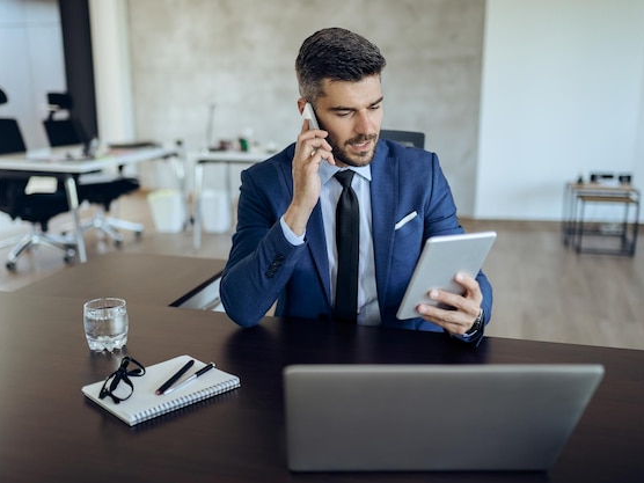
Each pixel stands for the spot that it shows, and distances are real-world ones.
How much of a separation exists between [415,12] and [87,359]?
239 inches

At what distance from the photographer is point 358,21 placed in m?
6.78

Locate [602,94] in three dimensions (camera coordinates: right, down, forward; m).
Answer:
(2.76, -1.44, 6.10)

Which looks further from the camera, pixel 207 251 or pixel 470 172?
pixel 470 172

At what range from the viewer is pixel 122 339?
1.38 metres

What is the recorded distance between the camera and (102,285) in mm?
2046

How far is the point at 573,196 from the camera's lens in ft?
20.5

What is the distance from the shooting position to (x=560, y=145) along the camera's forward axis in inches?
248

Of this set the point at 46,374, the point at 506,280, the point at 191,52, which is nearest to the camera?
the point at 46,374

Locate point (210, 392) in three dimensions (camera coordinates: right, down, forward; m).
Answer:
(-0.20, 0.28, 1.14)

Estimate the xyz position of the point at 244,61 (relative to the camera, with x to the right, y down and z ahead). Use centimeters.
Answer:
(-90, -210, 728)

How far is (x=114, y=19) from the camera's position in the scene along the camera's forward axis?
24.7 feet

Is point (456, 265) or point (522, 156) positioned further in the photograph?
point (522, 156)

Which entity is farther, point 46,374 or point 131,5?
point 131,5

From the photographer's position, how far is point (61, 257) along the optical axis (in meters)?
5.19

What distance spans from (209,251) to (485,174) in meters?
3.07

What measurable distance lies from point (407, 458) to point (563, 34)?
6.08m

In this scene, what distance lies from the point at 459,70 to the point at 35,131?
235 inches

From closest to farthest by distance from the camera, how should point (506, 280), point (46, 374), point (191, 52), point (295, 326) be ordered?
point (46, 374)
point (295, 326)
point (506, 280)
point (191, 52)

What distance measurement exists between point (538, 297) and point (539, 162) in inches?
100

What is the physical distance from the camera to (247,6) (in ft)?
23.4

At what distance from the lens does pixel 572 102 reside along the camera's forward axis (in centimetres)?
618

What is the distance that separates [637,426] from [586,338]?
2672mm
